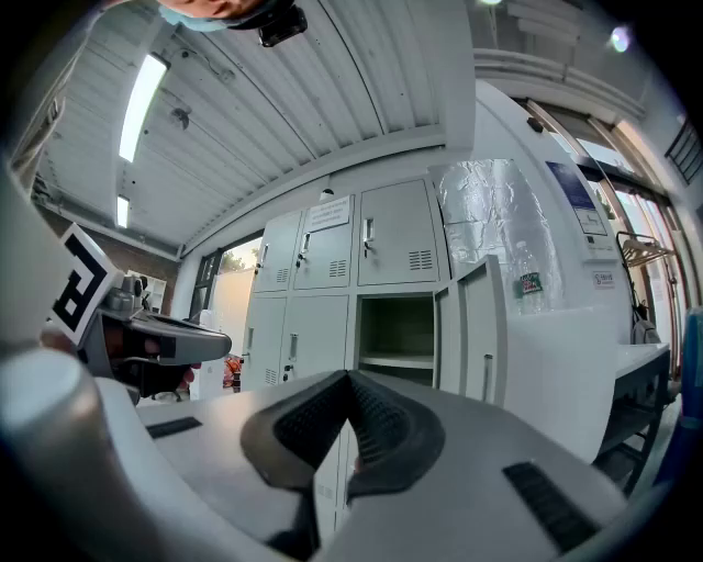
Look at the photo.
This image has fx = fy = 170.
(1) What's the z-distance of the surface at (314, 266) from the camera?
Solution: The camera is 644 mm from the surface at (314, 266).
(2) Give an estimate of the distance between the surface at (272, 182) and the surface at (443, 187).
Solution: Roughly 1815 mm.
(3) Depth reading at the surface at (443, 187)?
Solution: The camera is 564 mm from the surface at (443, 187).
